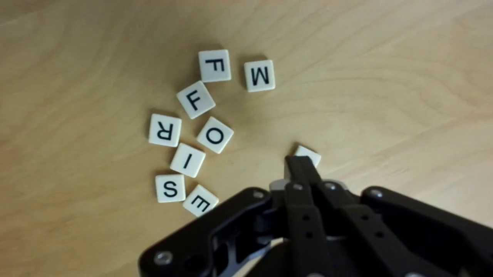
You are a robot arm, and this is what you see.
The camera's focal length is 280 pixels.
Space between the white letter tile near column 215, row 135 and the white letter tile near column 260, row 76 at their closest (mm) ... 27
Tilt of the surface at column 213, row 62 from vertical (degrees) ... 88
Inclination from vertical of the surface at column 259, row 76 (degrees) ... 89
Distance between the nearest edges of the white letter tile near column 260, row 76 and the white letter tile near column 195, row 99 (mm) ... 23
